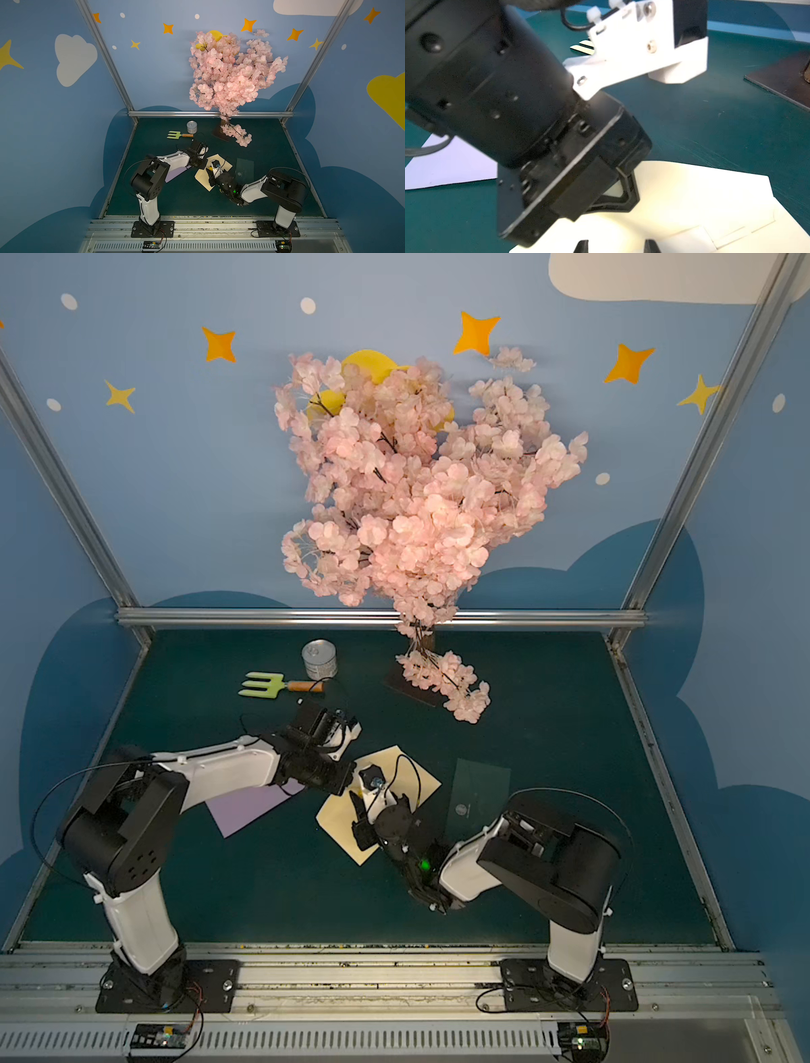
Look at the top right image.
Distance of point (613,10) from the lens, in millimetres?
Approximately 114 millimetres.
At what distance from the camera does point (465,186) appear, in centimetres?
The camera is 22.0 centimetres from point (465,186).
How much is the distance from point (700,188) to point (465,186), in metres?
About 0.241 metres, straight-line.
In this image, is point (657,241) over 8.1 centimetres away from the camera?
Yes.
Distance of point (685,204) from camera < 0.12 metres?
No.
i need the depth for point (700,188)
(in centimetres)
19.7 centimetres.
